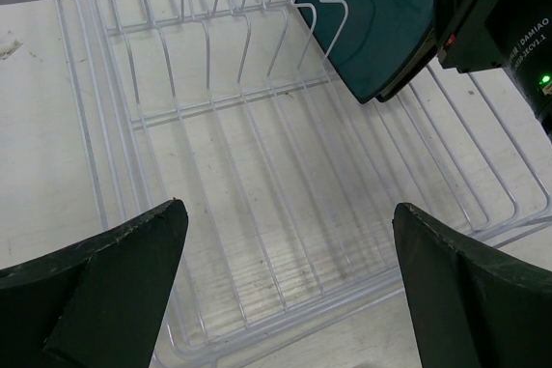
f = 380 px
Query: How far ahead of your fingertips is the dish rack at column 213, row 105, counting only the way the gripper faces? Measure in metres. A rough figure will do. Return JSON.
Result: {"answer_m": 0.19}
Query: From the jaws, how far left or right is the dish rack? Measure in metres. A rough figure will do. Return JSON. Positive means right.
Result: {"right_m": -0.08}
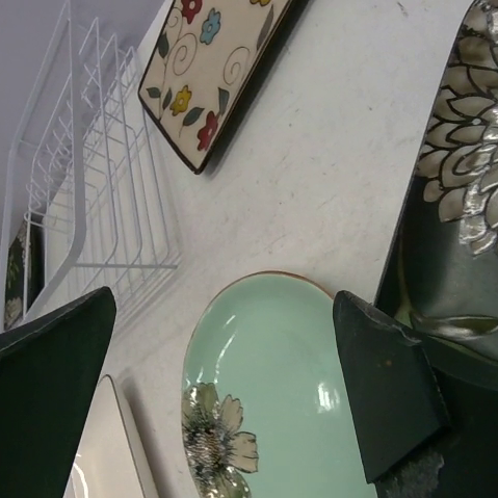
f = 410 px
Query: From the jaws, how far left or right is the mint-green plate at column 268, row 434? Measure in metres. A rough figure will do. Return JSON. Count right as positive.
Result: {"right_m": 0.03}
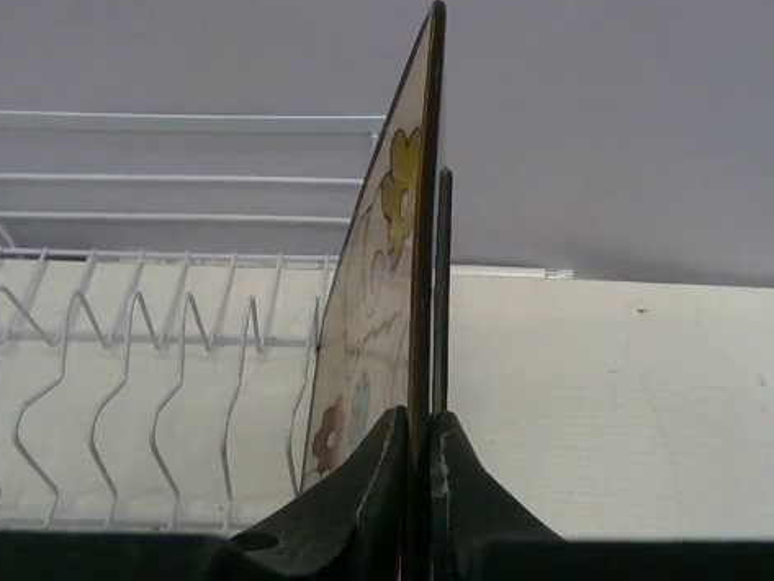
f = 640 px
Query: From the jaws, how far left or right is the dish rack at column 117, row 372? Measure in metres. A rough figure will do. Return JSON. Use signs: + is right.
Result: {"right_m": -0.19}
